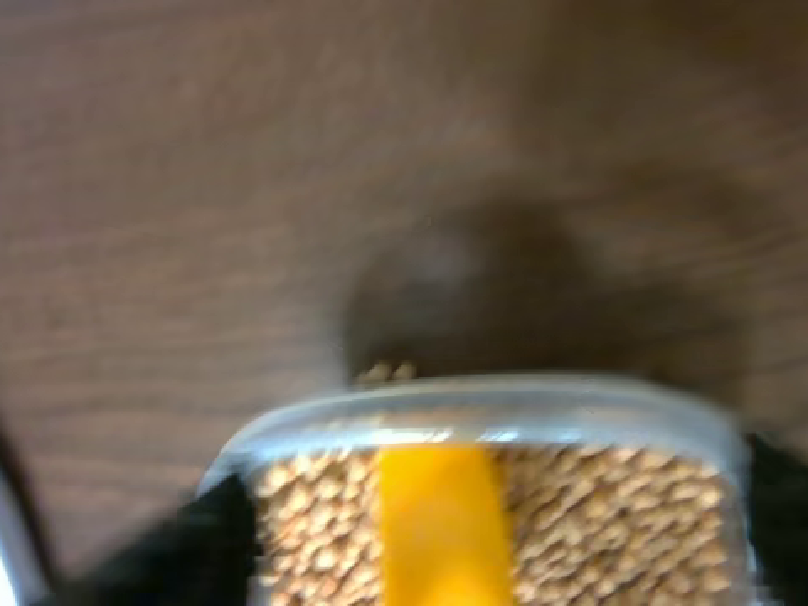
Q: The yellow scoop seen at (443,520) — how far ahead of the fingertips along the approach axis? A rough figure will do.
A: 3 cm or so.
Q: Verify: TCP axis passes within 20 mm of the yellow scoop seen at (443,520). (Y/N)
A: N
